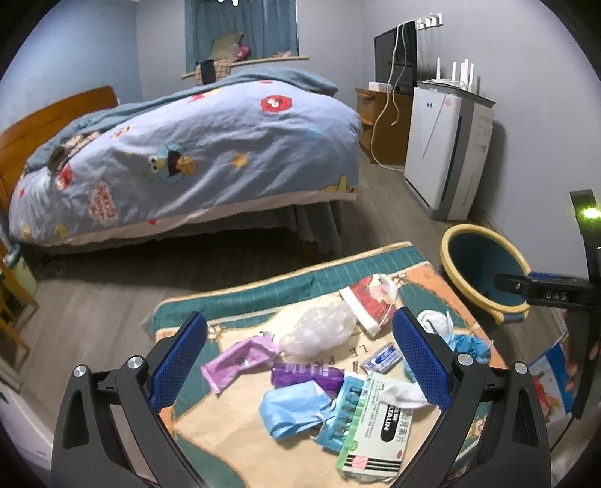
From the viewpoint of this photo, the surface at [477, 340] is 25.2 cm away.
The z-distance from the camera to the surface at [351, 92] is 243.9 cm.
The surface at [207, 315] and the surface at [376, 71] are 200.3 cm apart.
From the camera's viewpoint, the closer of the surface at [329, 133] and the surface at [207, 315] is the surface at [207, 315].
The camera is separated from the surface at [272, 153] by 48.1 cm.
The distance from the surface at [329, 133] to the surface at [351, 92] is 271.8 cm.
